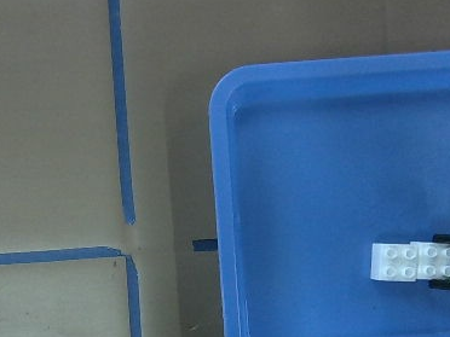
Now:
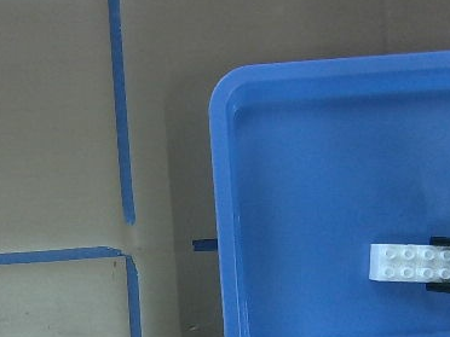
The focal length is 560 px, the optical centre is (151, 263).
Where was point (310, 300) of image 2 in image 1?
[310, 300]
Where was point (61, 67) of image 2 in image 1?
[60, 66]
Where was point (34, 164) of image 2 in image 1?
[34, 164]
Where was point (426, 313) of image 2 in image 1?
[427, 313]
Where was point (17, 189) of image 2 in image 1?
[17, 188]
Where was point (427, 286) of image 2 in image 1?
[430, 284]
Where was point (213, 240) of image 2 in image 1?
[213, 240]
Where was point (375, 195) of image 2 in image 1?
[376, 194]
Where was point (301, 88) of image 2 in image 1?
[302, 88]
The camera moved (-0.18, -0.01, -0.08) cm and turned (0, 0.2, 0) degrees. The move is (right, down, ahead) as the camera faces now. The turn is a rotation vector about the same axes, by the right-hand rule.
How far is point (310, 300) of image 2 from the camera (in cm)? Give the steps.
Same point in image 1: (310, 300)
Lens distortion: small
With the camera's turn undone = (310, 300) rotated by (0, -0.2, 0) degrees = (308, 300)
Disparity in x = 308 - 310 = -2 px, too small to triangulate
Estimated depth ≈ 50.3 cm
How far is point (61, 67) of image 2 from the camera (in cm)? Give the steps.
Same point in image 1: (60, 66)
Lens distortion: small
With the camera's turn undone = (60, 66) rotated by (0, -0.2, 0) degrees = (58, 66)
Disparity in x = 58 - 61 = -3 px, too small to triangulate
Estimated depth ≈ 49.6 cm
